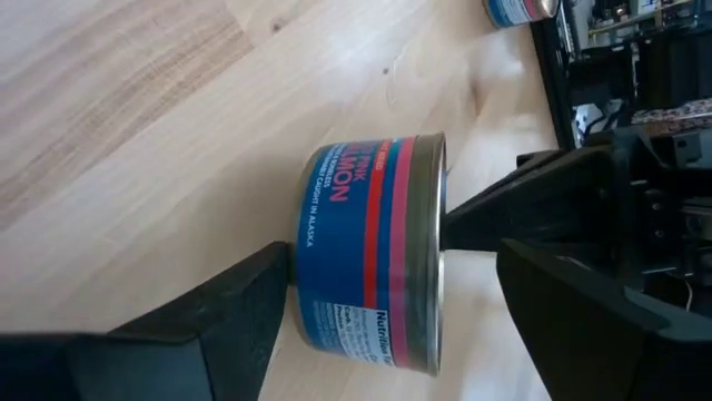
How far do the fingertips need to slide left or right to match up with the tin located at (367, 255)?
7 mm left

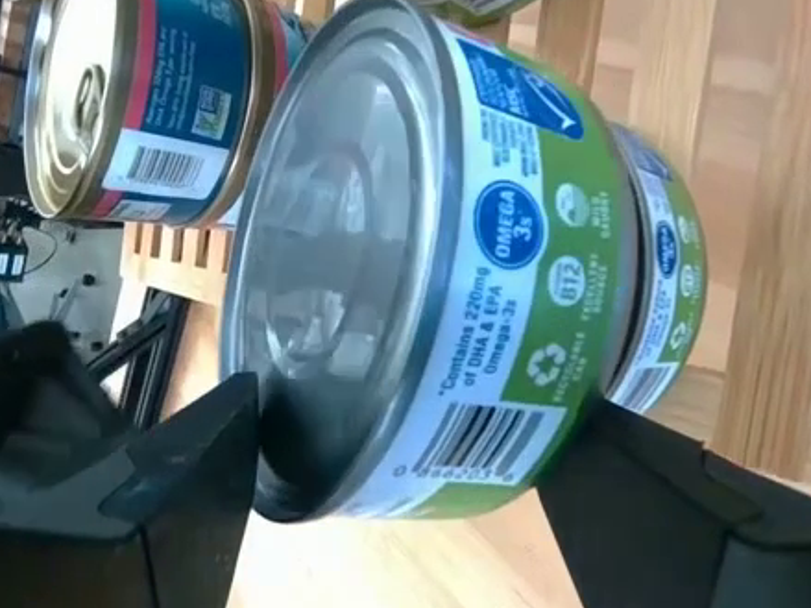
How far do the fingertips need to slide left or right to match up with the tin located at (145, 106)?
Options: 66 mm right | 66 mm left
66 mm left

